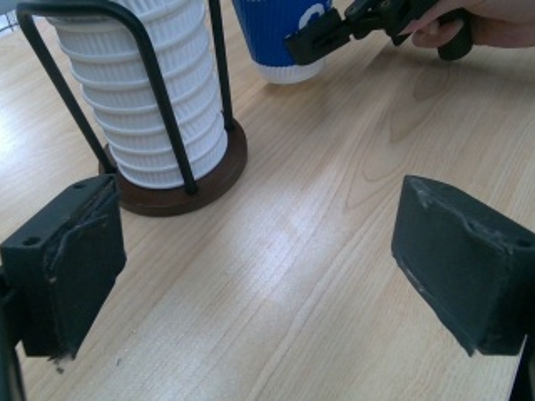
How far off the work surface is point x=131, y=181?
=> roughly 0.016 m
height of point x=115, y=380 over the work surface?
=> roughly 0.000 m
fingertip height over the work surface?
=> roughly 0.100 m
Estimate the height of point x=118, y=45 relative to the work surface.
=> roughly 0.107 m
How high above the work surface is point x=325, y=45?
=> roughly 0.058 m
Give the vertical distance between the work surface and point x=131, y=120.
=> roughly 0.066 m
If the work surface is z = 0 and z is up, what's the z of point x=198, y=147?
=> roughly 0.035 m
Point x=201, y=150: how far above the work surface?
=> roughly 0.032 m
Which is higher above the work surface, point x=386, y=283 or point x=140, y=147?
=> point x=140, y=147
